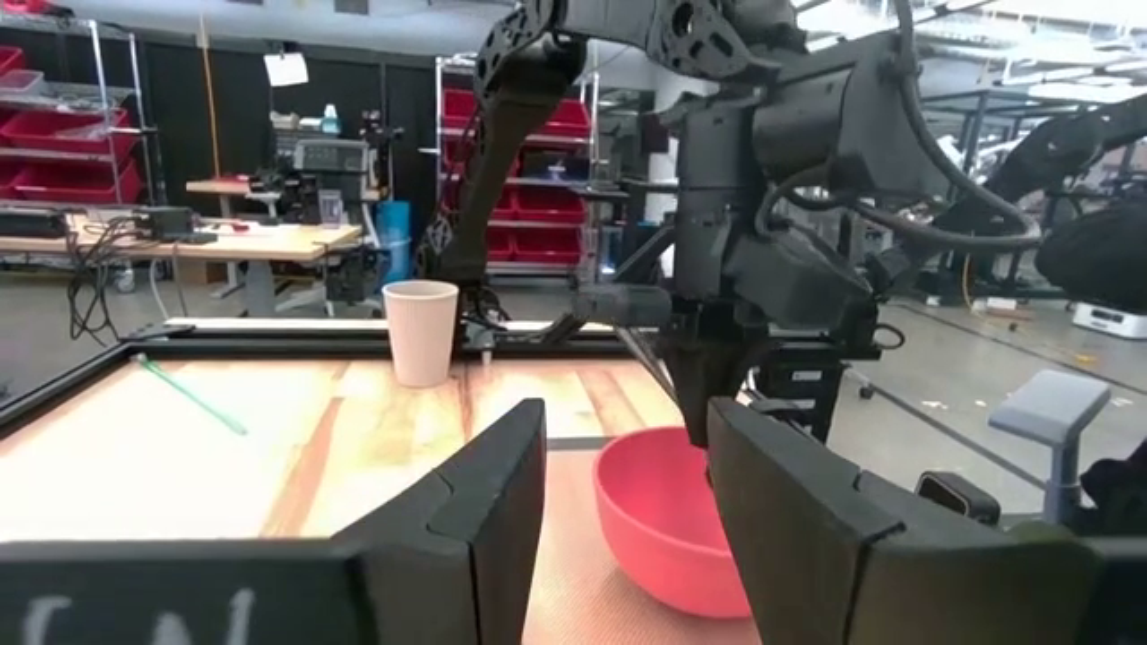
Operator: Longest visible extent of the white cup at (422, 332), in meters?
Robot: It's 0.127 m long.
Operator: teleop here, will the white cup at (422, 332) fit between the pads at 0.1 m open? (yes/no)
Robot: yes
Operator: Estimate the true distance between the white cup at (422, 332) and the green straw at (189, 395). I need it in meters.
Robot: Estimated: 0.244 m.
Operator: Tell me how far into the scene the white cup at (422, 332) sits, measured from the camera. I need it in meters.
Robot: Close to 0.632 m.
